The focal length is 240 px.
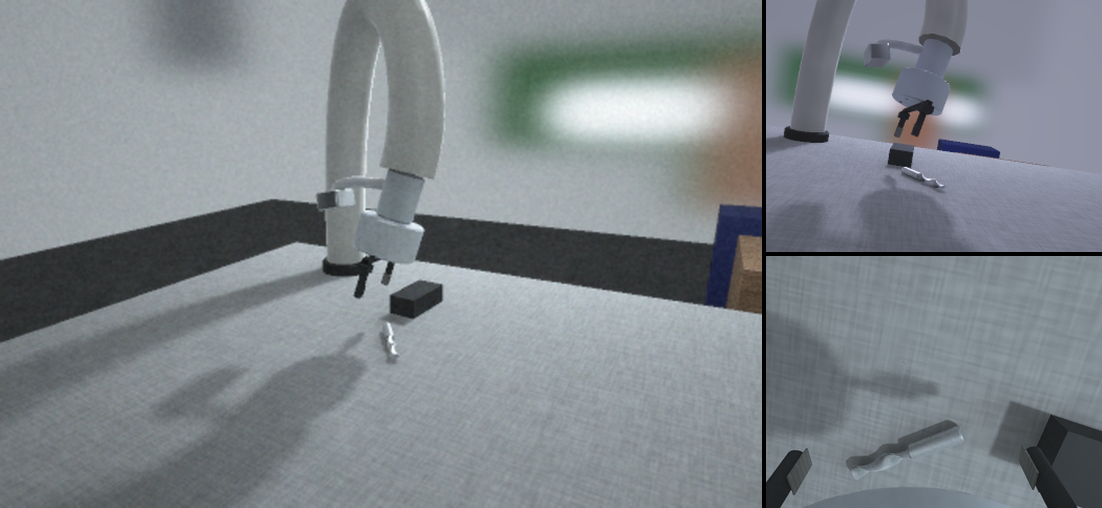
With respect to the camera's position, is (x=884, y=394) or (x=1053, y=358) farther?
(x=884, y=394)

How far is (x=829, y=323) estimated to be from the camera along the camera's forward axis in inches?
6.64

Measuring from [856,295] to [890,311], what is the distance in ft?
0.087

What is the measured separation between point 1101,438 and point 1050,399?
1.39 inches

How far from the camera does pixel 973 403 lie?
165 mm

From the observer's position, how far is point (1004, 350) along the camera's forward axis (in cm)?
15.5

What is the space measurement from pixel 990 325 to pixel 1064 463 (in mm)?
94

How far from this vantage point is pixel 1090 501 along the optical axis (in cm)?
13.7

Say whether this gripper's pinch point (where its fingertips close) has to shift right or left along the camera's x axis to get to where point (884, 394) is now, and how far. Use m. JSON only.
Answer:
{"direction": "left", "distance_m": 0.028}

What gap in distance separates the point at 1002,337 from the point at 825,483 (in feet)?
0.588

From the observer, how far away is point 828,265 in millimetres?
161

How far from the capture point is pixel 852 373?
17.3cm

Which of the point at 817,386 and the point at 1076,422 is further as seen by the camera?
the point at 817,386

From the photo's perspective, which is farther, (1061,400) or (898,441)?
(898,441)

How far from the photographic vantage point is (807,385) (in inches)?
7.10

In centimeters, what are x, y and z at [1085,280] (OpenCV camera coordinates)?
(9.1, -6.0, 14.1)

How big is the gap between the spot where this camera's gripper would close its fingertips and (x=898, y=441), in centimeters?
7.3

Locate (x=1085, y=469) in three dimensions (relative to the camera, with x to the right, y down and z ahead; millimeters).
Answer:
(86, 50, 134)

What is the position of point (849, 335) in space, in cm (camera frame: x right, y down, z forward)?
(-6.0, -3.3, 16.8)

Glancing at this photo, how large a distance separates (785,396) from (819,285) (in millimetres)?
89

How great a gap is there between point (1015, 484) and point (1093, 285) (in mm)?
141

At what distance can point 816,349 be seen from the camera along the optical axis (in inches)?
6.84

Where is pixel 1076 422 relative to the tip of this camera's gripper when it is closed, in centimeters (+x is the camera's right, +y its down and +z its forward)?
(10.3, -0.6, 4.9)

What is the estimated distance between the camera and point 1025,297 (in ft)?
0.484
